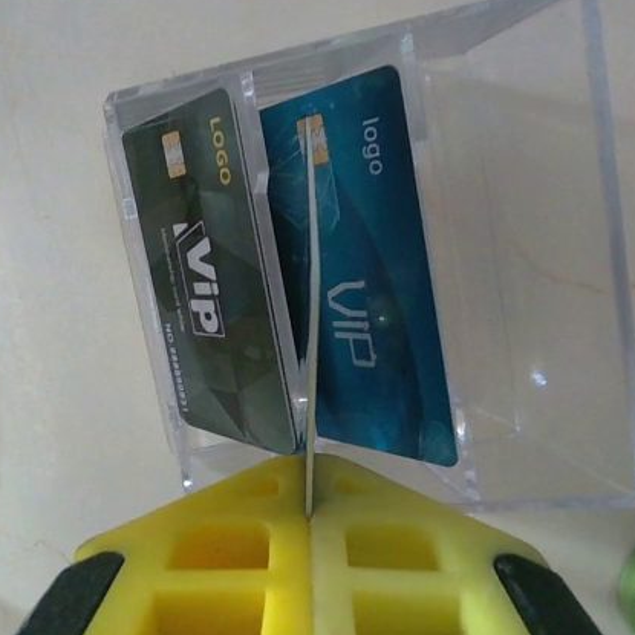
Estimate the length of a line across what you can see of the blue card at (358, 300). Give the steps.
Physical span: about 8.3 cm
Edge pixels: (326, 87), (382, 450)
Span in the image = sqrt((382 - 326)^2 + (450 - 87)^2) = 367 px
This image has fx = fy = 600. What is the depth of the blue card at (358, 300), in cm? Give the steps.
Depth = focal length * physical span / span in the image = 600 * 8.3 / 367 = 13.6 cm
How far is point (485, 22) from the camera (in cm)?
16.2
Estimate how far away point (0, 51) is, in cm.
17.6
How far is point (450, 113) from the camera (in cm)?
17.1
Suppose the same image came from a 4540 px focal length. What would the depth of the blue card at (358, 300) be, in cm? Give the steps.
Depth = focal length * physical span / span in the image = 4540 * 8.3 / 367 = 102.7 cm
